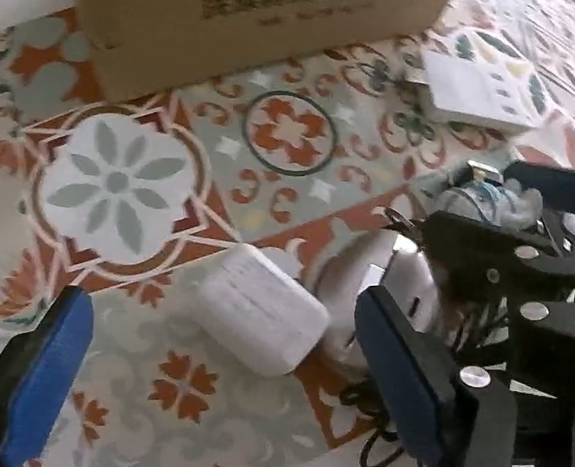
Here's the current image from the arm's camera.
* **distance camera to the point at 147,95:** 8.4 inches.
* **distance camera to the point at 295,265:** 7.7 inches.
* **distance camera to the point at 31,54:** 8.3 inches.
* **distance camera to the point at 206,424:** 6.4 inches.
